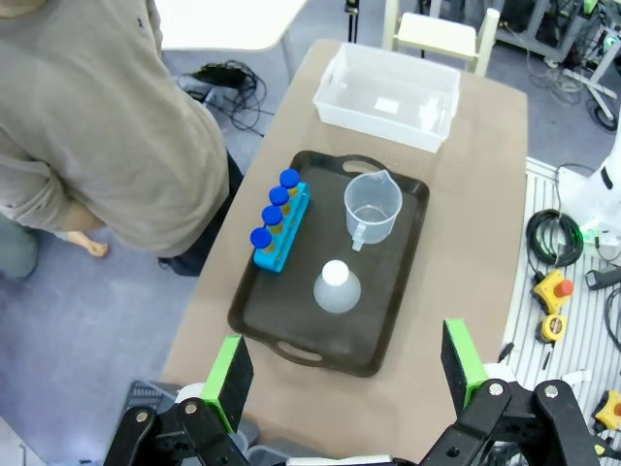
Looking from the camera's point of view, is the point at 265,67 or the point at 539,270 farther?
the point at 265,67

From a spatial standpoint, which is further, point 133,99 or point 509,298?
point 509,298

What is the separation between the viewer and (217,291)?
665 mm

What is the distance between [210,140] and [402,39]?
894 mm

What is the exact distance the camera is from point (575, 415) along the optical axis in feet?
0.236

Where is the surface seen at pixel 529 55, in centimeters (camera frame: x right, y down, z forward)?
(151.2, -127.7, 189.3)

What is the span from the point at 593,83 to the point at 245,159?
8.008 ft

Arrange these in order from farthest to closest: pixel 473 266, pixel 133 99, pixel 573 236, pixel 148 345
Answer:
pixel 148 345 → pixel 573 236 → pixel 473 266 → pixel 133 99

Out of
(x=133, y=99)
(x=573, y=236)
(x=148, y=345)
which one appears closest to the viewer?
(x=133, y=99)

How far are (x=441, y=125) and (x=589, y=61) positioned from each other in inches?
92.62

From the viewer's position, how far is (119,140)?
49.2 centimetres

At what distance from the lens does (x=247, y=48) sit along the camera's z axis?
0.920 metres

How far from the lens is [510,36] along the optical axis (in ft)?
5.950

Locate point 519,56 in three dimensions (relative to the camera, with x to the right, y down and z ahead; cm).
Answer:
(142.2, -125.0, 189.8)

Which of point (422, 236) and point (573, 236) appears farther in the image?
point (573, 236)

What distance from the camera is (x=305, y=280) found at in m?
0.654

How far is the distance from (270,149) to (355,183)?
26.3 centimetres

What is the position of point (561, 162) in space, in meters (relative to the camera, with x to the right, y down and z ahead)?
(1.403, -0.430, 1.610)

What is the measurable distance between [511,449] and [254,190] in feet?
2.667

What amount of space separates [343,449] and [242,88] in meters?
2.022

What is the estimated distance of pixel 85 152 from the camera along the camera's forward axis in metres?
0.459

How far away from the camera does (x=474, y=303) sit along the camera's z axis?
610 mm

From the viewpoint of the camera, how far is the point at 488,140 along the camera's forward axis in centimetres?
72.3
